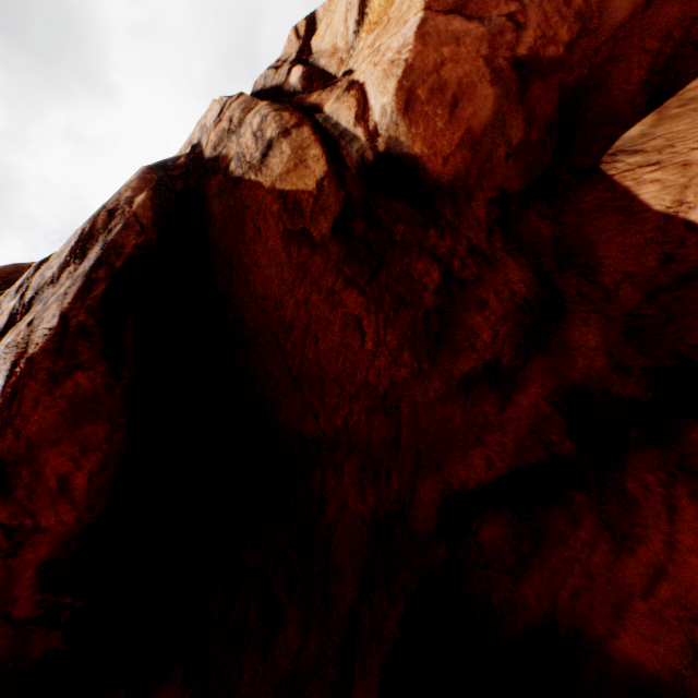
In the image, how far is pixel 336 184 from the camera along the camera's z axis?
12.6ft

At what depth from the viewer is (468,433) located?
316 cm

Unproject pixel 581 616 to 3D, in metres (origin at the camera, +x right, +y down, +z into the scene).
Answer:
(1.38, 1.59, 2.07)

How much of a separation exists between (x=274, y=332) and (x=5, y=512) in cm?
280

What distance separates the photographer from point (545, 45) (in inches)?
141

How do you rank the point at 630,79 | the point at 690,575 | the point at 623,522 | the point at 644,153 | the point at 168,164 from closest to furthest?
the point at 690,575 < the point at 623,522 < the point at 644,153 < the point at 630,79 < the point at 168,164

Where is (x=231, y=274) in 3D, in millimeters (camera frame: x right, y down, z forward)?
(-1493, -952, 4445)

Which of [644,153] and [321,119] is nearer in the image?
[644,153]

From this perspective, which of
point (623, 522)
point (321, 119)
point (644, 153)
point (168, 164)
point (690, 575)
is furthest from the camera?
point (168, 164)

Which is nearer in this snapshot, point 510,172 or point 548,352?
point 548,352

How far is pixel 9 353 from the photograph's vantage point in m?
3.27

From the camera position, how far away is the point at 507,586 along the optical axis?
7.88 feet

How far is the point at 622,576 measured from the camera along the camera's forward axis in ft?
6.60

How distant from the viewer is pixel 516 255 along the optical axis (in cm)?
345

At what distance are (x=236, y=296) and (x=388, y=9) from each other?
4.42 meters

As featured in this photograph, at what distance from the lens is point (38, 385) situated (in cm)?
306

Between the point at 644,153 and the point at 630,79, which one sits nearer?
the point at 644,153

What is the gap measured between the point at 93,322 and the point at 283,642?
3613mm

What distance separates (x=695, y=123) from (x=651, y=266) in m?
1.16

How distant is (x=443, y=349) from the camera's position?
137 inches

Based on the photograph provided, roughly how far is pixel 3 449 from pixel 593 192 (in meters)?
5.69

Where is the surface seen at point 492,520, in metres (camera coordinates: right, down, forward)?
(1.12, 1.34, 2.72)

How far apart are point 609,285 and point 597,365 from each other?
2.34 feet
